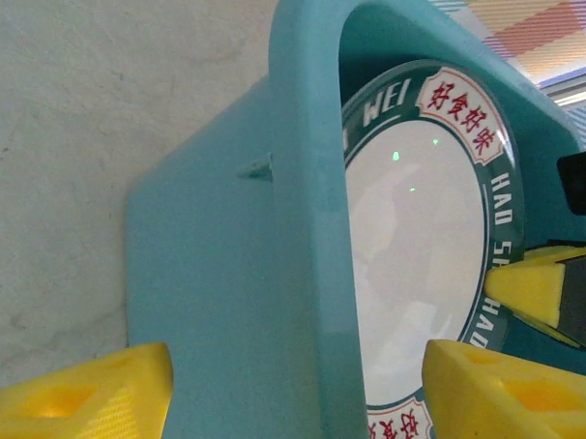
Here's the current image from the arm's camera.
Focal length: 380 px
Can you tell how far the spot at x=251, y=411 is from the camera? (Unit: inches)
The camera is 4.8 inches from the spot at x=251, y=411.
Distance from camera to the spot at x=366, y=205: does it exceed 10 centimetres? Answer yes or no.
Yes
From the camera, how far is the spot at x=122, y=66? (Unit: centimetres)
The depth is 24.2 centimetres.
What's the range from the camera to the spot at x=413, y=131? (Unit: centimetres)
The camera is 16.4 centimetres from the spot at x=413, y=131.
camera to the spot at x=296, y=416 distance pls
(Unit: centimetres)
Depth: 8.7 centimetres.
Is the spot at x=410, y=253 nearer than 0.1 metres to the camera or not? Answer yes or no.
No
